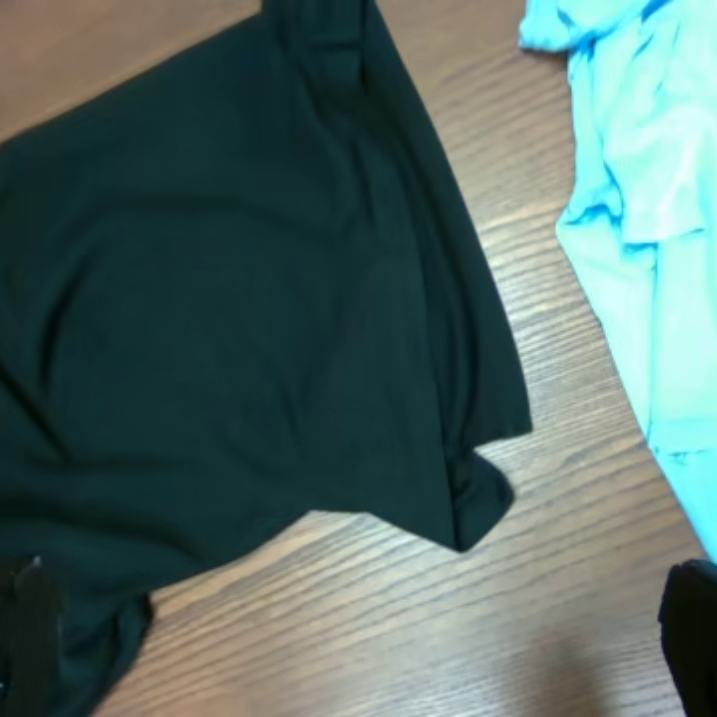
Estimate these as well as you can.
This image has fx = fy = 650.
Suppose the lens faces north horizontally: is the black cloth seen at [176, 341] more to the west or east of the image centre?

west

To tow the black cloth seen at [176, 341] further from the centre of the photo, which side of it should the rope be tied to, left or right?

left

